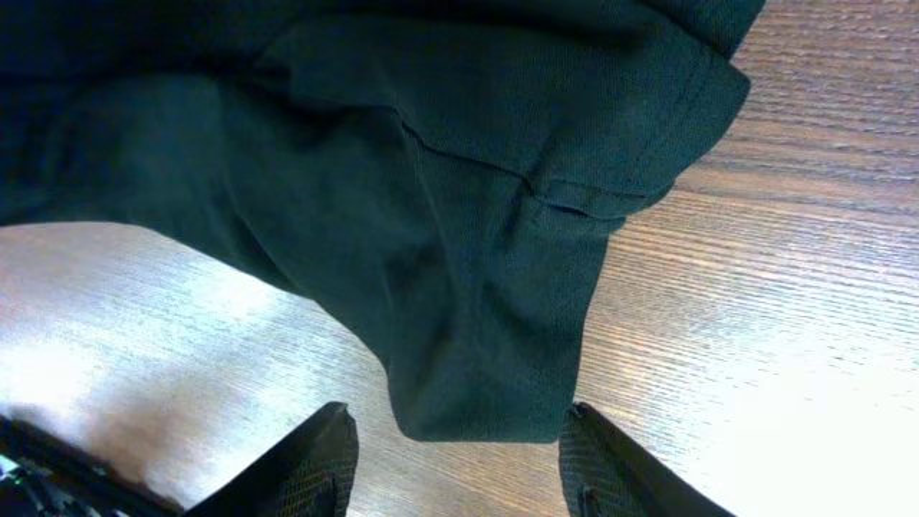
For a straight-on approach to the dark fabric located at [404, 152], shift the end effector 0.023 m left and 0.028 m up.
